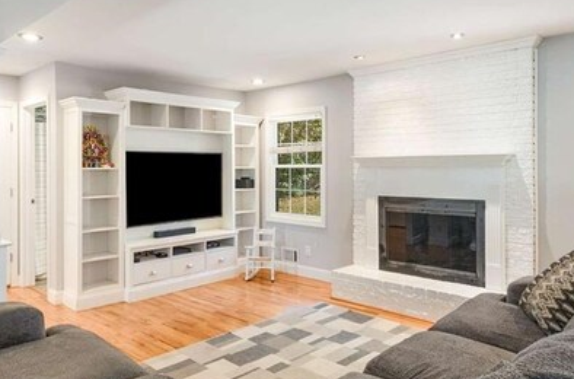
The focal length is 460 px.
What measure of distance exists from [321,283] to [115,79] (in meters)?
3.29

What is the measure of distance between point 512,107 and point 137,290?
3943mm

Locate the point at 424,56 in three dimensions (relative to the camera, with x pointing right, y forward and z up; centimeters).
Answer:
(132, 445, 129)

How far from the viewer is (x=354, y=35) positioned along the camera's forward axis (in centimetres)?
375

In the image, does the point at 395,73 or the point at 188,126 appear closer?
the point at 395,73

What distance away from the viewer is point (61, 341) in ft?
7.04

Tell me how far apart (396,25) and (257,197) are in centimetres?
321

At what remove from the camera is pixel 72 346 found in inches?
82.7

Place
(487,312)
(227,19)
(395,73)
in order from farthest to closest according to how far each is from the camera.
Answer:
1. (395,73)
2. (227,19)
3. (487,312)

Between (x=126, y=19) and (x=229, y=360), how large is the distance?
99.4 inches

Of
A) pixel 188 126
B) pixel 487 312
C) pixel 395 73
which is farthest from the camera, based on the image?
pixel 188 126

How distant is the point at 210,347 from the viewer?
3438mm

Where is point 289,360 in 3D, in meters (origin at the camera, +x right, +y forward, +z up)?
(0.01, 3.24, -1.18)

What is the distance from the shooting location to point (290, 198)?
5982 millimetres

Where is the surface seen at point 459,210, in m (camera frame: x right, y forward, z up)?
(1.60, 4.37, -0.19)

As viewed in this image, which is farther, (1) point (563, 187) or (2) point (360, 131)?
(2) point (360, 131)

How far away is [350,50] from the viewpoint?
4216 millimetres

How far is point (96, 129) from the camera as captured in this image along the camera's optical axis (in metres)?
4.78

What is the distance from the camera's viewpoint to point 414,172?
4.61 metres

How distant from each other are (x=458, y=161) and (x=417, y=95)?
80 cm

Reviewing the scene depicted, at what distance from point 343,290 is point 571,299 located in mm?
2607

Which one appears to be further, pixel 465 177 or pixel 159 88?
pixel 159 88

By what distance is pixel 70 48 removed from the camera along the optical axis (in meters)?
3.96
